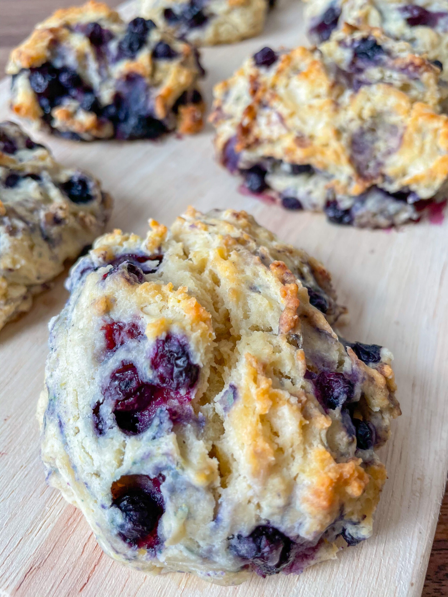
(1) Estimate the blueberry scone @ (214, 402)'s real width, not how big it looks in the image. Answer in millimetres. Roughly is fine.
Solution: about 82 mm
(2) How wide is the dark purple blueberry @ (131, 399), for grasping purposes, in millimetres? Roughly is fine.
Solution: about 13 mm
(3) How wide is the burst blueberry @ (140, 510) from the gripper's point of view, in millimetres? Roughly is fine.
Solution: about 11 mm
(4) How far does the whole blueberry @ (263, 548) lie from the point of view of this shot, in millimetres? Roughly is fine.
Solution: about 168 mm
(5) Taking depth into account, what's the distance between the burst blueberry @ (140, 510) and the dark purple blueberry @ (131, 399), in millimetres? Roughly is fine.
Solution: about 22 mm
